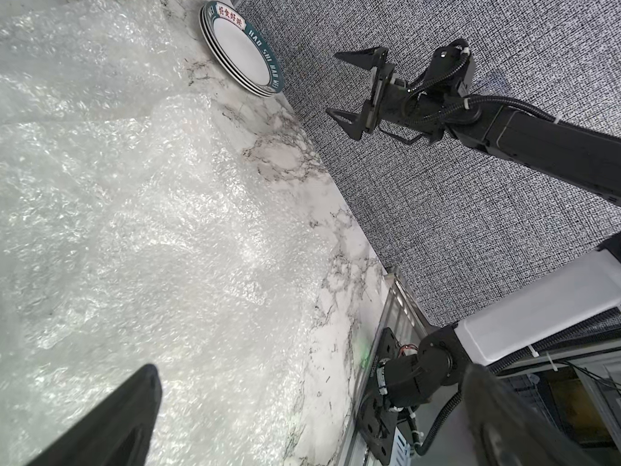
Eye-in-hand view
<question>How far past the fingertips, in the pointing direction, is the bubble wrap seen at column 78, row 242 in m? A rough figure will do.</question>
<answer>0.14 m</answer>
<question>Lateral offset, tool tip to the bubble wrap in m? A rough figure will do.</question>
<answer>left 0.18 m</answer>
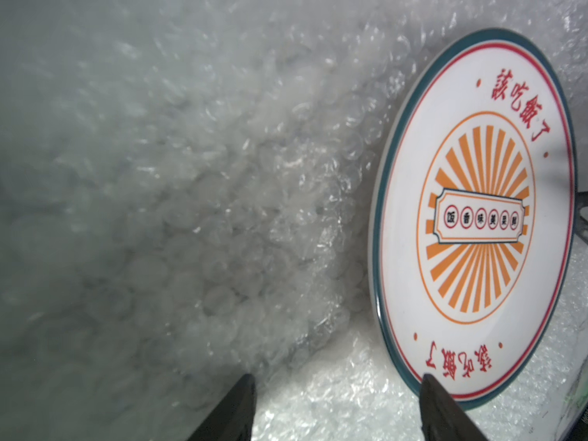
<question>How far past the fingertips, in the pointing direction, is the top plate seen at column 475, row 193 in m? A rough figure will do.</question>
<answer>0.07 m</answer>
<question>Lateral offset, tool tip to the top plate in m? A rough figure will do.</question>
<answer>right 0.08 m</answer>
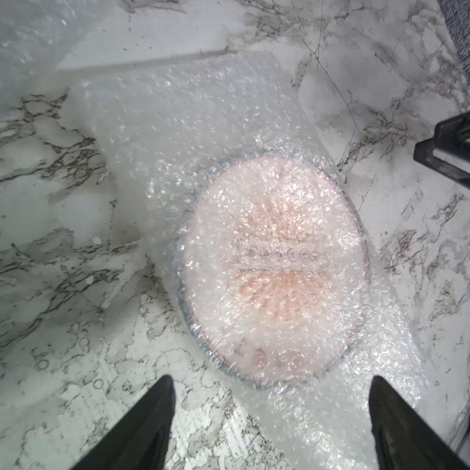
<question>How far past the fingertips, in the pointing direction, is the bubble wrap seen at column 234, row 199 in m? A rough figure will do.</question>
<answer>0.12 m</answer>
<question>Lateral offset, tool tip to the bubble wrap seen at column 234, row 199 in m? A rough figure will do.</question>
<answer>left 0.02 m</answer>
